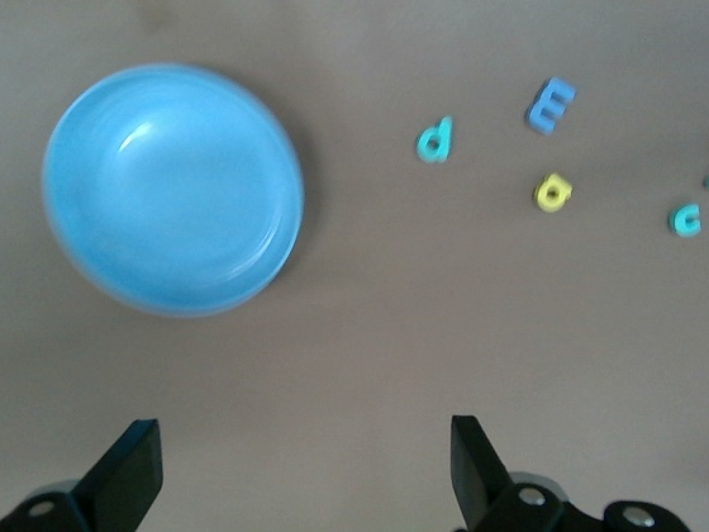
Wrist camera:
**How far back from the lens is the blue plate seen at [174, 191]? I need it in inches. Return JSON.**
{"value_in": 15.8}

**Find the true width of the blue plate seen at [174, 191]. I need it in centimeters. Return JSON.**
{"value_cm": 19.6}

